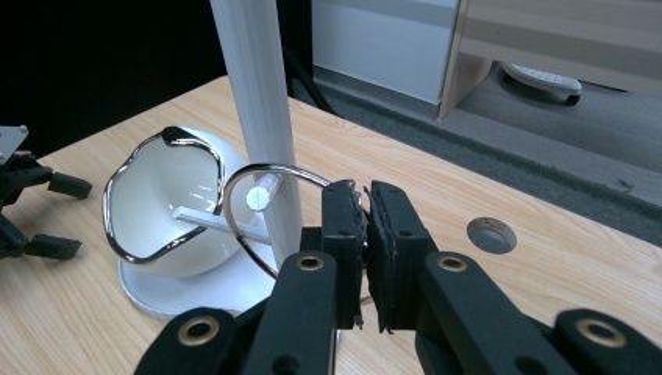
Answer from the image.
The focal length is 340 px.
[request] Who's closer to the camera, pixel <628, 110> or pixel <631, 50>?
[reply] Pixel <631, 50>
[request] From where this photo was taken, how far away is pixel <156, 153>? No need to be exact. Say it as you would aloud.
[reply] Thirteen inches
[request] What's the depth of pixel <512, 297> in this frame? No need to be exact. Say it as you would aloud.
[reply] Twelve inches
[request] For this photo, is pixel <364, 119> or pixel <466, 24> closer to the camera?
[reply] Pixel <466, 24>
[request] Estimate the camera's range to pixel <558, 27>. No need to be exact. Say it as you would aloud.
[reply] Forty-five inches
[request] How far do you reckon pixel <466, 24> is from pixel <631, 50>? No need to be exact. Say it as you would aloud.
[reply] Twenty-one inches
